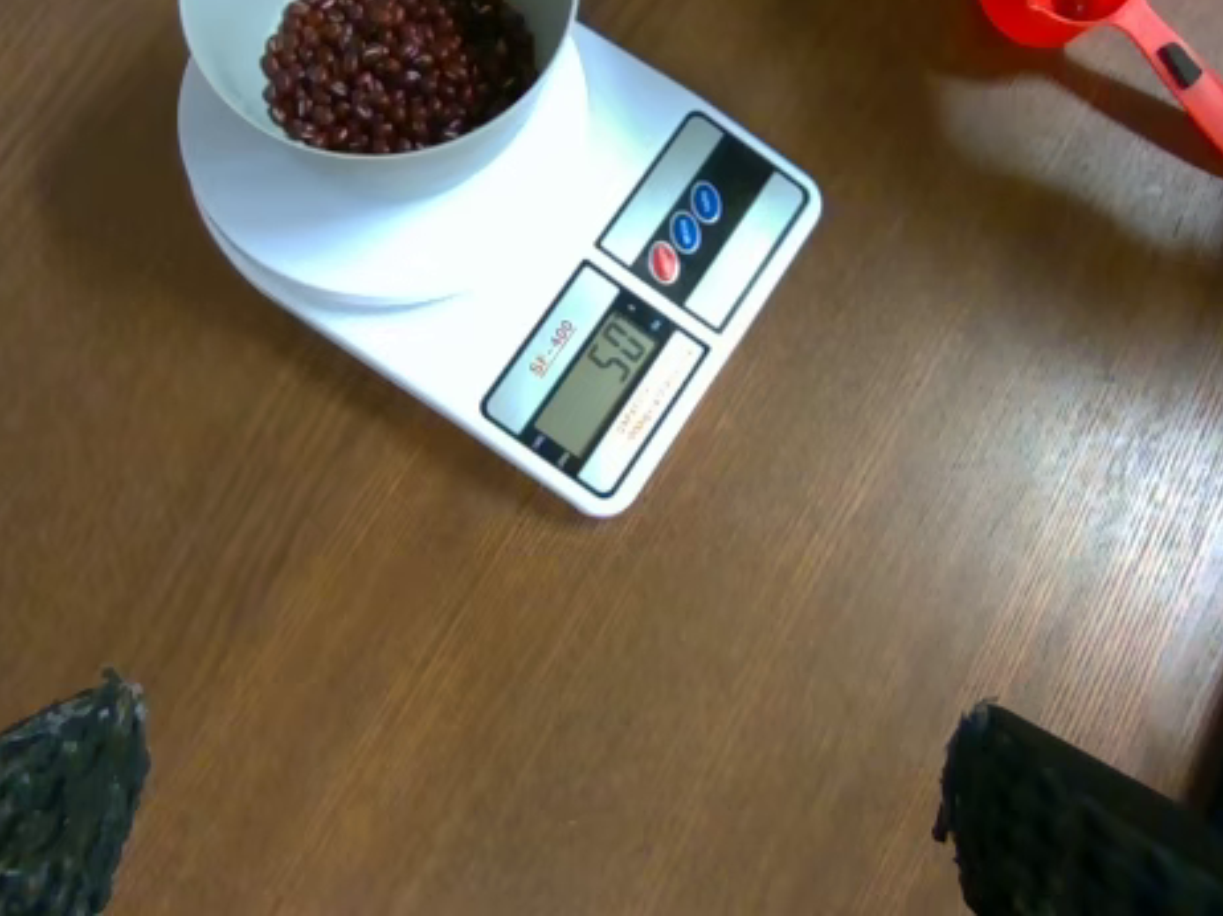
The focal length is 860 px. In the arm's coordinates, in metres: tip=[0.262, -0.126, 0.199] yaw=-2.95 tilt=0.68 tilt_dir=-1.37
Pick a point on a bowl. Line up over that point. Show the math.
Bowl: at (221, 27)
Where the gripper would land: (560, 670)
Error right in the picture ≈ -0.108 m
Error up in the picture ≈ 0.196 m
Picture right, in the arm's axes = (cos(yaw), sin(yaw)) = (cos(-2.95), sin(-2.95)) = (-0.982, -0.190)
Picture up, in the arm's axes = (-sin(yaw), cos(yaw)) = (0.190, -0.982)
Move = error right × picture right + error up × picture up = -0.108 × (-0.982, -0.190) + 0.196 × (0.190, -0.982) = (0.143, -0.172) m
Target = tip + move = (0.262, -0.126) + (0.143, -0.172) = (0.405, -0.298) m
Distance to move = √(0.143² + (-0.172)²) = 0.224 m
Lined up to begin with (within 0.02 m)? 0.224 ≥ 0.02, so no
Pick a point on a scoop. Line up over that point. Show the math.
Scoop: at (1031, 6)
Where the gripper would land: (560, 670)
Error right in the picture ≈ 0.182 m
Error up in the picture ≈ 0.252 m
Picture right, in the arm's axes = (cos(yaw), sin(yaw)) = (cos(-2.95), sin(-2.95)) = (-0.982, -0.190)
Picture up, in the arm's axes = (-sin(yaw), cos(yaw)) = (0.190, -0.982)
Move = error right × picture right + error up × picture up = 0.182 × (-0.982, -0.190) + 0.252 × (0.190, -0.982) = (-0.131, -0.282) m
Target = tip + move = (0.262, -0.126) + (-0.131, -0.282) = (0.131, -0.408) m
Distance to move = √((-0.131)² + (-0.282)²) = 0.311 m
Lined up to begin with (within 0.02 m)? 0.311 ≥ 0.02, so no
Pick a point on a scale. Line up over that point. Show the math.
Scale: at (549, 292)
Where the gripper would land: (560, 670)
Error right in the picture ≈ -0.005 m
Error up in the picture ≈ 0.130 m
Picture right, in the arm's axes = (cos(yaw), sin(yaw)) = (cos(-2.95), sin(-2.95)) = (-0.982, -0.190)
Picture up, in the arm's axes = (-sin(yaw), cos(yaw)) = (0.190, -0.982)
Move = error right × picture right + error up × picture up = -0.005 × (-0.982, -0.190) + 0.130 × (0.190, -0.982) = (0.030, -0.127) m
Target = tip + move = (0.262, -0.126) + (0.030, -0.127) = (0.292, -0.253) m
Distance to move = √(0.030² + (-0.127)²) = 0.130 m
Lined up to begin with (within 0.02 m)? 0.130 ≥ 0.02, so no
